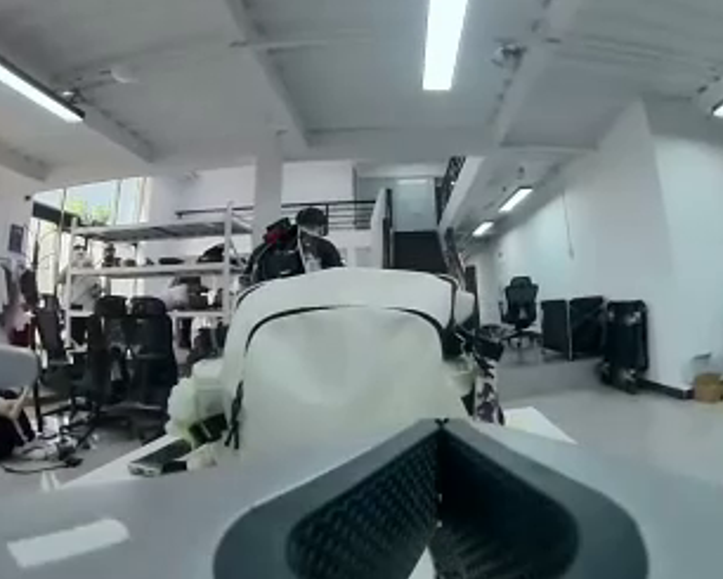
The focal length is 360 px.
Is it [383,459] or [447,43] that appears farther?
[447,43]

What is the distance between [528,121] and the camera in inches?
121.87

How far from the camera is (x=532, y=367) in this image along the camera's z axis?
3.335m

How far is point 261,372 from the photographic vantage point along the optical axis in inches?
16.08

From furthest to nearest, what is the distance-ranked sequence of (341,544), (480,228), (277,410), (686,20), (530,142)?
(480,228) > (530,142) > (686,20) > (277,410) > (341,544)

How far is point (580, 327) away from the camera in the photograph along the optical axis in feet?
10.794

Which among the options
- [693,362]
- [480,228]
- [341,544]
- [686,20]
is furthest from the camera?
[480,228]

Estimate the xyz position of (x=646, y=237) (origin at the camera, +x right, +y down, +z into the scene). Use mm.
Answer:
(2549, -427, 2523)

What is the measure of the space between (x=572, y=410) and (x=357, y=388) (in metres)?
3.019

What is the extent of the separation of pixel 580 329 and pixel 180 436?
3.801 m

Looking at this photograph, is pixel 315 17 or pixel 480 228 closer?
pixel 315 17

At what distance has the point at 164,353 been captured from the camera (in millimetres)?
2807

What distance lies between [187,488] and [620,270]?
12.780 feet

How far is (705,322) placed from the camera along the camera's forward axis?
6.985 feet

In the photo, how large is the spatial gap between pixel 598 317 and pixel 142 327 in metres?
4.286

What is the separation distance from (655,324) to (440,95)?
2907mm

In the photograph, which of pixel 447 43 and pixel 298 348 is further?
pixel 447 43

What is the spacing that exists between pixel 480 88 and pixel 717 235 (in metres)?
2.580

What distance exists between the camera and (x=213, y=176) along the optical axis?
5.583 m

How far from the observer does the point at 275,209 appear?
3.646 metres

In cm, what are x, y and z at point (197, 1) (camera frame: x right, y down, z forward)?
(-112.2, -172.2, 178.3)

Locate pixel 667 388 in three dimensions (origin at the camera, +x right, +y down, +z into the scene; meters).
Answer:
(2.590, 0.964, 2.345)

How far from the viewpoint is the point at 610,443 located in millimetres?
1901
